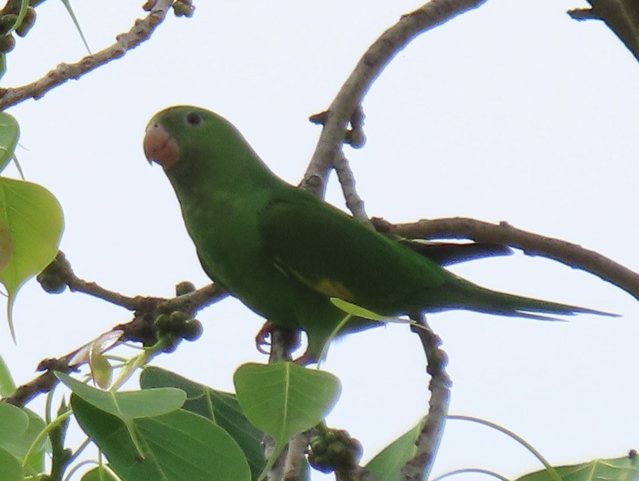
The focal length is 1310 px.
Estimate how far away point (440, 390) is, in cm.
46.4
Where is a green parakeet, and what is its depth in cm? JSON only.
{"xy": [300, 241], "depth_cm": 57.8}
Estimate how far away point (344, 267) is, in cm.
58.7
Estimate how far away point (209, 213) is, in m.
0.58
